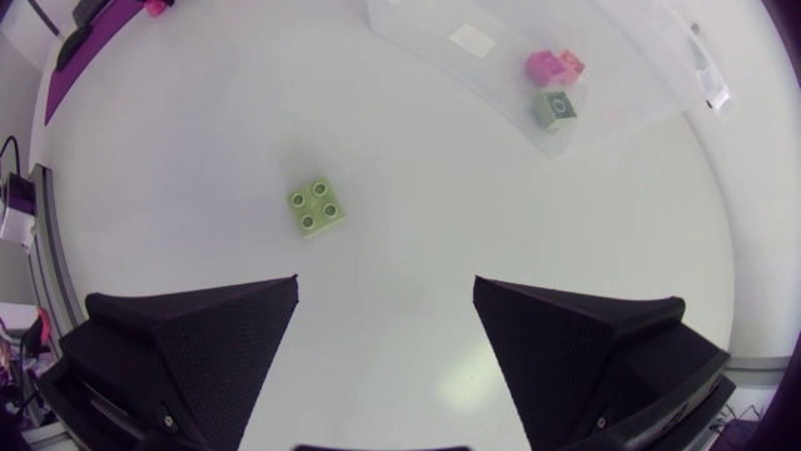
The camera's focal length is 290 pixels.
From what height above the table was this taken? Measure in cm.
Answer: Approx. 20.0cm
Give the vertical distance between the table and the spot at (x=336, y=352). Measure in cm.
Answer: Approx. 0.0cm
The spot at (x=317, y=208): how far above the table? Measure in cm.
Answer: Approx. 1.8cm
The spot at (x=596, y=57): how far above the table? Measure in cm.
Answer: Approx. 1.6cm
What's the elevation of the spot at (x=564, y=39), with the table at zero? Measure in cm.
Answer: Approx. 2.0cm
